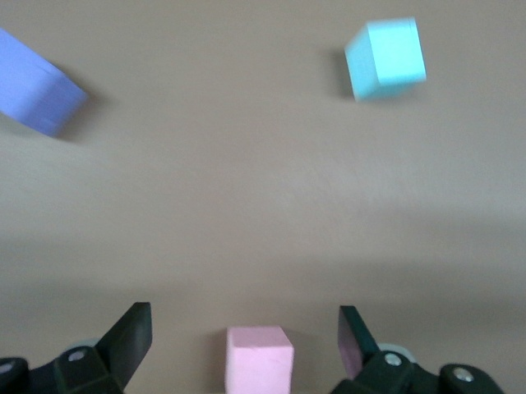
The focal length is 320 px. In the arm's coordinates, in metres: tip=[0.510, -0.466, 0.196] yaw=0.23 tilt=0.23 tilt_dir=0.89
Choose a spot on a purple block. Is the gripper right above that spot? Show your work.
Purple block: pixel (39, 96)
Going straight down, the gripper lands at: (224, 264)
Offset right in the picture ≈ -0.166 m
Offset up in the picture ≈ 0.166 m
Picture right, in the arm's axes = (cos(yaw), sin(yaw)) = (cos(0.23), sin(0.23)) = (0.974, 0.228)
Picture up, in the arm's axes = (-sin(yaw), cos(yaw)) = (-0.228, 0.974)
Move = offset right × picture right + offset up × picture up = -0.166 × (0.974, 0.228) + 0.166 × (-0.228, 0.974) = (-0.200, 0.124) m
New position = tip + move = (0.510, -0.466) + (-0.200, 0.124) = (0.310, -0.342) m
Length of the move = √((-0.200)² + 0.124²) = 0.235 m
Lined up (within 0.02 m)? 0.235 ≥ 0.02, so no
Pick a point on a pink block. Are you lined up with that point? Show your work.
Pink block: pixel (260, 352)
Going straight down, the gripper lands at: (224, 264)
Offset right in the picture ≈ 0.029 m
Offset up in the picture ≈ -0.075 m
Picture right, in the arm's axes = (cos(yaw), sin(yaw)) = (cos(0.23), sin(0.23)) = (0.974, 0.228)
Picture up, in the arm's axes = (-sin(yaw), cos(yaw)) = (-0.228, 0.974)
Move = offset right × picture right + offset up × picture up = 0.029 × (0.974, 0.228) + (-0.075) × (-0.228, 0.974) = (0.045, -0.066) m
New position = tip + move = (0.510, -0.466) + (0.045, -0.066) = (0.555, -0.532) m
Length of the move = √(0.045² + (-0.066)²) = 0.080 m
Lined up (within 0.02 m)? 0.080 ≥ 0.02, so no
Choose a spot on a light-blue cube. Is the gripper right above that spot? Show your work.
Light-blue cube: pixel (384, 57)
Going straight down, the gripper lands at: (224, 264)
Offset right in the picture ≈ 0.165 m
Offset up in the picture ≈ 0.219 m
Picture right, in the arm's axes = (cos(yaw), sin(yaw)) = (cos(0.23), sin(0.23)) = (0.974, 0.228)
Picture up, in the arm's axes = (-sin(yaw), cos(yaw)) = (-0.228, 0.974)
Move = offset right × picture right + offset up × picture up = 0.165 × (0.974, 0.228) + 0.219 × (-0.228, 0.974) = (0.111, 0.251) m
New position = tip + move = (0.510, -0.466) + (0.111, 0.251) = (0.621, -0.215) m
Length of the move = √(0.111² + 0.251²) = 0.274 m
Lined up (within 0.02 m)? 0.274 ≥ 0.02, so no
